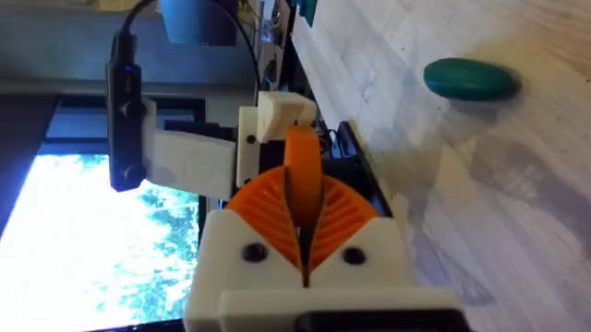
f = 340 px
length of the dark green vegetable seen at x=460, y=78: 8.1 cm
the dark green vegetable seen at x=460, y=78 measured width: 3.0 cm
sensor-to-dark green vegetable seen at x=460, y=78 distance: 26.5 cm
